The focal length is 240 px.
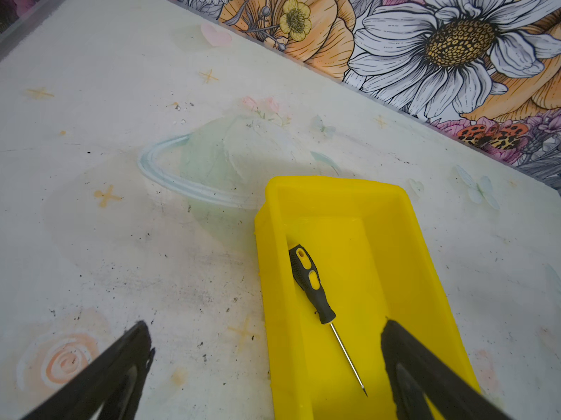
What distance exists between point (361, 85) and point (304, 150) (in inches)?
10.18

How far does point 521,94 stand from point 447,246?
0.35 m

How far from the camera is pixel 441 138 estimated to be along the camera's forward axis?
529mm

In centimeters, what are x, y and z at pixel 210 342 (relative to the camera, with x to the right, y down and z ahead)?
(-6.5, 11.3, 21.7)

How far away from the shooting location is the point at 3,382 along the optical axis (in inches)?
6.22

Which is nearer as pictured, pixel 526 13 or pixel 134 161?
pixel 134 161

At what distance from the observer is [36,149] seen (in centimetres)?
21.8

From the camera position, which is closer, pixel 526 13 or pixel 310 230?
pixel 310 230

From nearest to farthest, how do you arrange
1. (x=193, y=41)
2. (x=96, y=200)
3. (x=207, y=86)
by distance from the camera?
(x=96, y=200) < (x=207, y=86) < (x=193, y=41)

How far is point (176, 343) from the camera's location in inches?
8.13

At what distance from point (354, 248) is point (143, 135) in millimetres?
291

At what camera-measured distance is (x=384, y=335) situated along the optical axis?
0.328 ft

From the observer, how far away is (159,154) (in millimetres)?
265

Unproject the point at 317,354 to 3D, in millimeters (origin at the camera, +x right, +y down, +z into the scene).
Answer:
(38, 139, 249)

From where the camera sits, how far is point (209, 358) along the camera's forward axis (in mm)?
212

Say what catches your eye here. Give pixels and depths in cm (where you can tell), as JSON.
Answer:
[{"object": "bin", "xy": [274, 291]}, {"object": "screwdriver", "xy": [315, 287], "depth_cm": 25.0}]

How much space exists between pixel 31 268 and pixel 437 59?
2.093 feet

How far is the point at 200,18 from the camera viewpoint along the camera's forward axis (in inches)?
15.05
